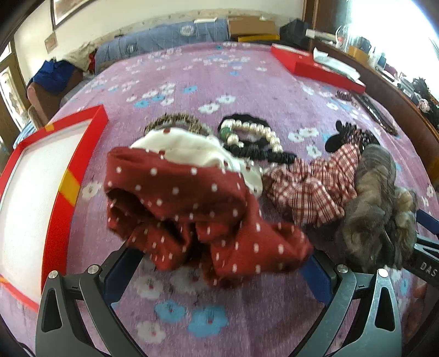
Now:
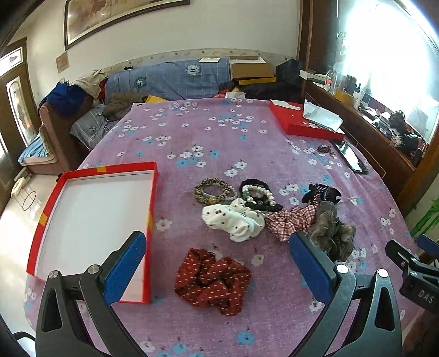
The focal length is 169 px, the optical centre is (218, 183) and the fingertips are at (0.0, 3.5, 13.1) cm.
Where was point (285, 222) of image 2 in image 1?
[304, 181]
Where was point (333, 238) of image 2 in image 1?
[386, 227]
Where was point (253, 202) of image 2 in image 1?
[238, 145]
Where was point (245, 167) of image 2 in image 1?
[233, 101]
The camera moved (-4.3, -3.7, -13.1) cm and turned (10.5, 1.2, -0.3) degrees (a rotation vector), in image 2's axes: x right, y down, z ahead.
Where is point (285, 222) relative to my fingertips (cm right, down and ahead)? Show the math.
Same point in image 1: (304, 181)
Lens distortion: too large to triangulate
Depth by eye ≈ 24.0 cm
Right of the camera ≈ 10.3 cm
Down from the camera ≈ 5.9 cm
Offset = (right, down, depth) − fingertips = (10.3, 5.9, 24.0) − (0.0, 3.5, 13.1) = (10.3, 2.4, 10.9) cm
Is that point where the fingertips would close? no
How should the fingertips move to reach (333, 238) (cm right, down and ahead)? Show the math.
Same point in image 1: (386, 227)
Lens distortion: too large to triangulate
Depth by eye ≈ 19.2 cm
Right of the camera ≈ 16.4 cm
Down from the camera ≈ 7.8 cm
Offset = (right, down, depth) − fingertips = (16.4, 7.8, 19.2) − (0.0, 3.5, 13.1) = (16.4, 4.3, 6.1) cm
Is that point where the fingertips would close? no
